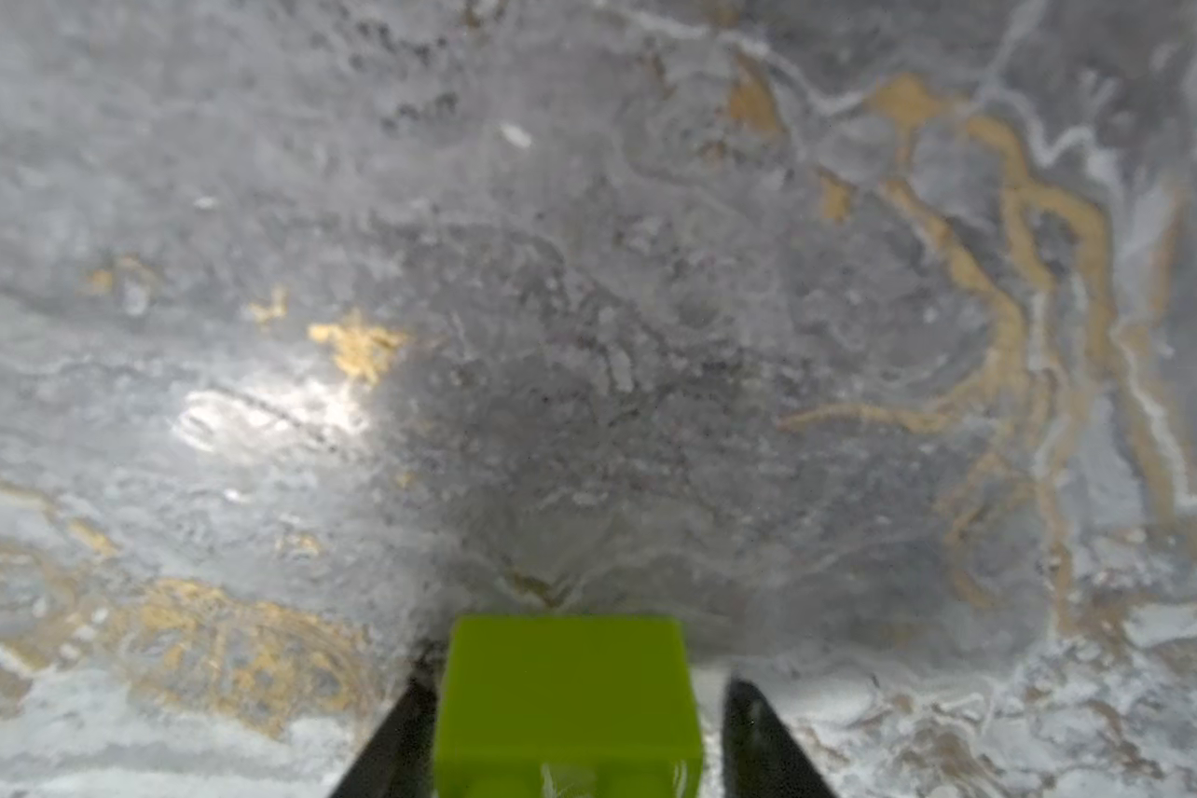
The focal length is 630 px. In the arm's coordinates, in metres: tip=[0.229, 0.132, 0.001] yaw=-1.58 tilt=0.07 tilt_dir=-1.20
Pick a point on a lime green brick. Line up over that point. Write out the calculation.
Lime green brick: at (570, 753)
Going straight down, the gripper lands at: (588, 724)
Gap right in the image: about -0.003 m
Gap up in the image: about 0.021 m (as if seen from straight overhead; perspective puts the point's pixel below the landing spot)
Image right, in the arm's axes = (cos(yaw), sin(yaw)) = (cos(-1.58), sin(-1.58)) = (-0.009, -1.000)
Image up, in the arm's axes = (-sin(yaw), cos(yaw)) = (1.000, -0.009)
Move = gap right * image right + gap up * image up = -0.003 * (-0.009, -1.000) + 0.021 * (1.000, -0.009) = (0.021, 0.003) m
New position = tip + move = (0.229, 0.132) + (0.021, 0.003) = (0.250, 0.135) m
Distance to move = sqrt(0.021^2 + 0.003^2) = 0.021 m
Already lined up (within 0.02 m)? 0.021 >= 0.02, so no
